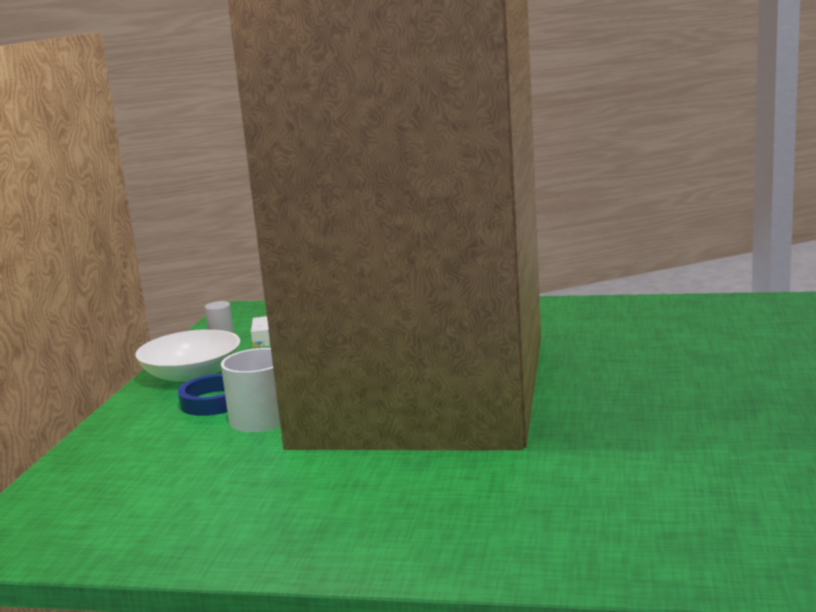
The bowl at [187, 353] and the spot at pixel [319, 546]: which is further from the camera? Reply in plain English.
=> Of the bowl at [187, 353] and the spot at pixel [319, 546], the more distant from the viewpoint is the bowl at [187, 353].
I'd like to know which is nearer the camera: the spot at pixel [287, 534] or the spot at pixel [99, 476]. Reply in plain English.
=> Of the spot at pixel [287, 534] and the spot at pixel [99, 476], nearest the camera position is the spot at pixel [287, 534].
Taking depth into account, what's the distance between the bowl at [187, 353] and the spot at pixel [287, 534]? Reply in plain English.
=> The 3D distance between the bowl at [187, 353] and the spot at pixel [287, 534] comes to 2.0 feet.
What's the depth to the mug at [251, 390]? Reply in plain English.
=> From the viewpoint of this photo, the mug at [251, 390] is 4.4 feet away.
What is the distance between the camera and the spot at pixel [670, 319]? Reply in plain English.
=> The depth of the spot at pixel [670, 319] is 5.4 feet.
